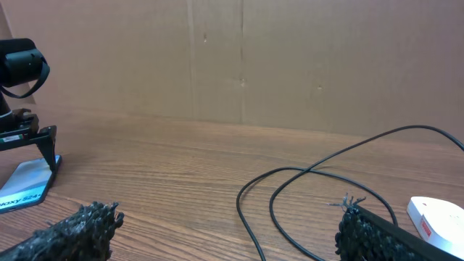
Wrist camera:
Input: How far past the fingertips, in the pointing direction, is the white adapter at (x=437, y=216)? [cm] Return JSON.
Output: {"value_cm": 15.8}
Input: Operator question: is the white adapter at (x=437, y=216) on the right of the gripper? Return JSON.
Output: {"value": true}
